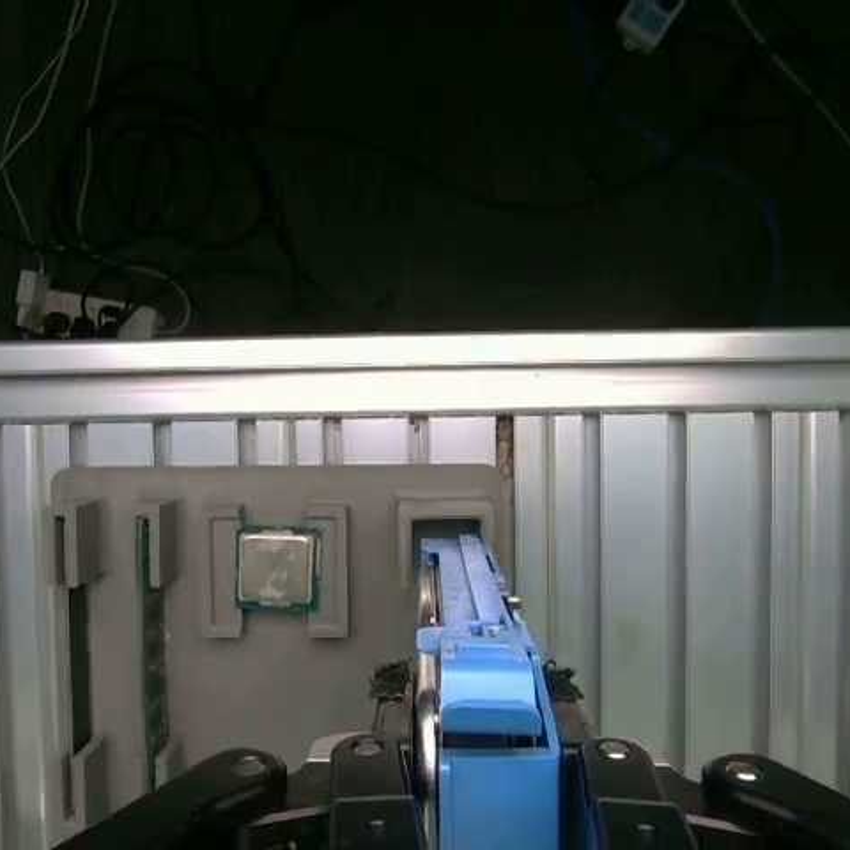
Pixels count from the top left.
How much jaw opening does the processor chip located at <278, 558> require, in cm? around 3.5 centimeters
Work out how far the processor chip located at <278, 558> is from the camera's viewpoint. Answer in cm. around 30.3 centimeters
